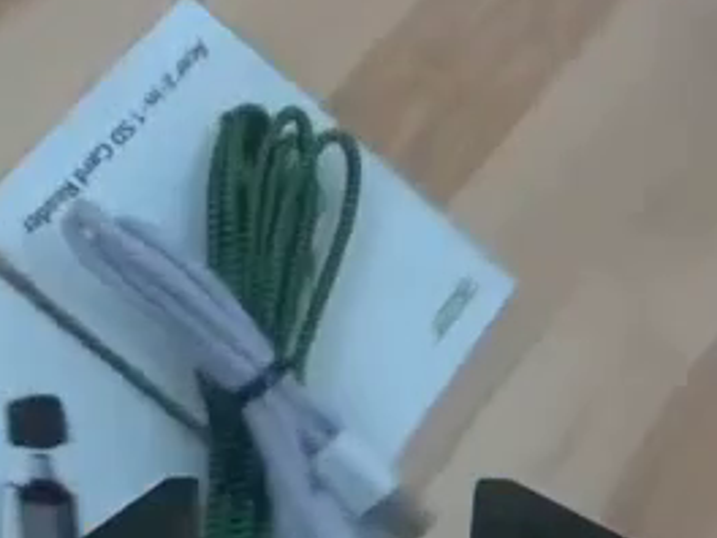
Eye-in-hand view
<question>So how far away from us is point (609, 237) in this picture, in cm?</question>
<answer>27.6 cm</answer>
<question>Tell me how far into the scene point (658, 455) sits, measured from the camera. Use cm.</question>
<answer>26.3 cm</answer>
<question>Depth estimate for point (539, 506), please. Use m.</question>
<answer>0.096 m</answer>
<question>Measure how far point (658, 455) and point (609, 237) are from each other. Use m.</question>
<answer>0.065 m</answer>
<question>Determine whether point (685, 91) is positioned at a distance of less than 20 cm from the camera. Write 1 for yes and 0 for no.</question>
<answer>0</answer>
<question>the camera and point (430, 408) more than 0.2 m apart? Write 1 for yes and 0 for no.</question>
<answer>1</answer>
